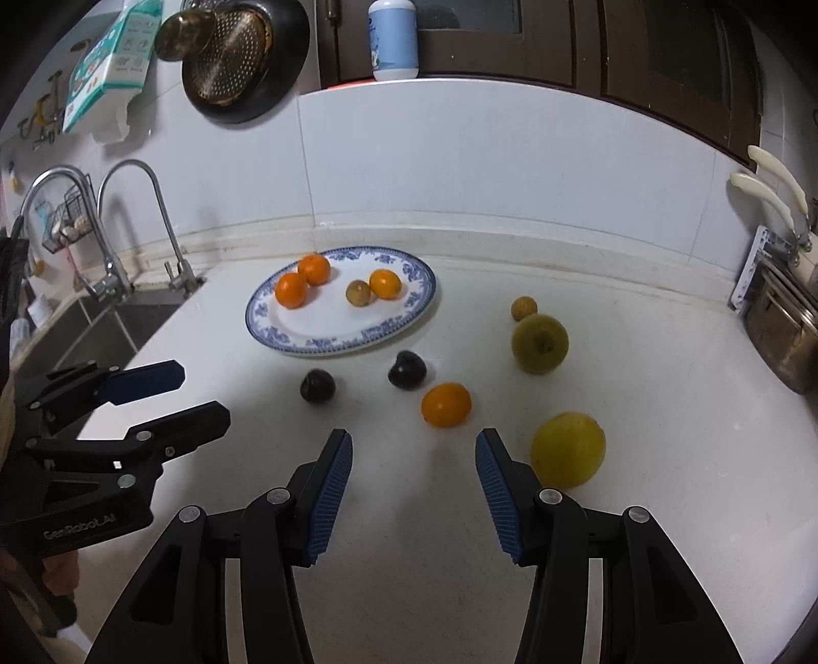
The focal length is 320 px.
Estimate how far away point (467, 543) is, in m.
0.155
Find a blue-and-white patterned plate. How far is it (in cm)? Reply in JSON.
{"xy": [325, 326], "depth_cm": 30.5}
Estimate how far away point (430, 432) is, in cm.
21.5
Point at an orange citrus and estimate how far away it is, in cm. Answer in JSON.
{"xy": [384, 282], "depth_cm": 32.1}
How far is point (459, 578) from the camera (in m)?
0.139
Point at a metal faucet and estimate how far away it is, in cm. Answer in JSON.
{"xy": [185, 280], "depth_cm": 40.2}
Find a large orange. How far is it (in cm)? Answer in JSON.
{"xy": [291, 289], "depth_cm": 31.3}
